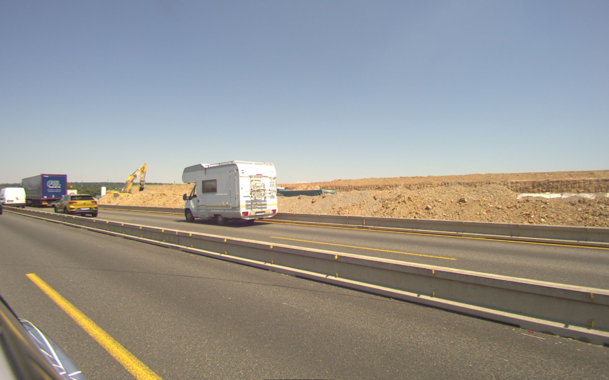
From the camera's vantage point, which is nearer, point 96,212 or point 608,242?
point 608,242

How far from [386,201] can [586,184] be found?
2365cm

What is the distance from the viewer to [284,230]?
41.4 ft

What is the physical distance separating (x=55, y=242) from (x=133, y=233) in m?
2.50

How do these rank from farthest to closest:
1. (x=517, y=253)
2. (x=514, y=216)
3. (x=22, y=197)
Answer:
(x=22, y=197), (x=514, y=216), (x=517, y=253)

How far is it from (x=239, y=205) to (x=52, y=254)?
21.8 ft

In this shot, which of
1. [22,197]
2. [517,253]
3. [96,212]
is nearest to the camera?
[517,253]

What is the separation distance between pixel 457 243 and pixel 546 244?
7.25 feet

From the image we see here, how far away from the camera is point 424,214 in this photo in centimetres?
1662

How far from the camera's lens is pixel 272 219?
13669 millimetres

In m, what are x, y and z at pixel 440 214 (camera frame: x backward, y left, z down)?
(-16.22, -7.22, 1.29)

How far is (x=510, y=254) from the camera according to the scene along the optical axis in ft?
24.2

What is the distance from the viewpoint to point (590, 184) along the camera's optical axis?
29.4m

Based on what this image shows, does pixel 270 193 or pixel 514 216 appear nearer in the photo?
pixel 270 193

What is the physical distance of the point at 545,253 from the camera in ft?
23.8

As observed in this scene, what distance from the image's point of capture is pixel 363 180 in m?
47.2

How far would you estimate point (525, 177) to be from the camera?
3342cm

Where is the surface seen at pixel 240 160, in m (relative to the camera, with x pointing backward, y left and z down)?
(-13.46, 2.52, -1.17)

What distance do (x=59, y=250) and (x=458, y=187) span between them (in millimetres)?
37639

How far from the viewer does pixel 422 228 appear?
11.2m

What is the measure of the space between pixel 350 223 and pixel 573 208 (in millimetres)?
9560

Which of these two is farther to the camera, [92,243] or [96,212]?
[96,212]

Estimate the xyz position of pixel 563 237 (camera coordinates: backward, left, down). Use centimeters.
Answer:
(-866, -722, 130)
